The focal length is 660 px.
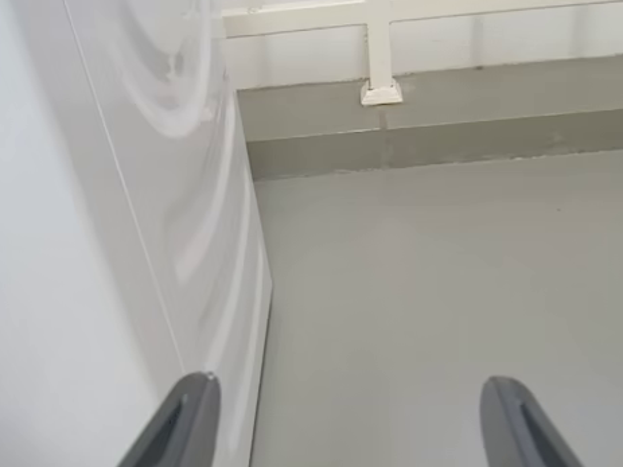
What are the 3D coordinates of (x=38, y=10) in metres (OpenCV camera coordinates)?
(-0.118, -0.096, 0.295)

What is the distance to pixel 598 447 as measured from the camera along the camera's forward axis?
0.584 m

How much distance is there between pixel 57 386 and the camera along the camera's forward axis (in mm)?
382

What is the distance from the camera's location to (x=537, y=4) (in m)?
1.072

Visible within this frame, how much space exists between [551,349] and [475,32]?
0.723 meters

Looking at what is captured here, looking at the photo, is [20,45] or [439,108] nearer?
[20,45]

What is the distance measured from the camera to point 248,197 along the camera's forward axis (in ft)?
2.358

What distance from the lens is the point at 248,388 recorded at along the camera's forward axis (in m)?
0.642

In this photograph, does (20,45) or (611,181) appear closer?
(20,45)

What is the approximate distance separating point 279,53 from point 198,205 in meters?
0.757

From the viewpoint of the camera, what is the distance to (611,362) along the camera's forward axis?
2.205 feet

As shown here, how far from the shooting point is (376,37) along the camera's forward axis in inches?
43.38

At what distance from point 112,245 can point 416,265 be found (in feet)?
1.893

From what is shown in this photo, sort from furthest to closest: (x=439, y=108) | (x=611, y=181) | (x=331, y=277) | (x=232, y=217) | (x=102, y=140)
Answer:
(x=439, y=108) → (x=611, y=181) → (x=331, y=277) → (x=232, y=217) → (x=102, y=140)

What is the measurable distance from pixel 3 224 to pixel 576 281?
66.7 cm

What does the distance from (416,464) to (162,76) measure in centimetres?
39.9

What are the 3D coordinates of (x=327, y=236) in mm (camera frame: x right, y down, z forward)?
(23, 4, 958)

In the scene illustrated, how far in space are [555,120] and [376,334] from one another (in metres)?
0.523

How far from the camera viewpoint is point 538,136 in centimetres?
107.6

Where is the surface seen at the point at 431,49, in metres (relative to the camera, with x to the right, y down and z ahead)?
(0.221, -0.340, 1.252)

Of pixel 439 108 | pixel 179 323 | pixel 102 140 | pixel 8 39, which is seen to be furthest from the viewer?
pixel 439 108

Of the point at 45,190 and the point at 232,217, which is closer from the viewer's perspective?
the point at 45,190

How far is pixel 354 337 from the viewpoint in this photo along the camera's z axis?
0.765 meters
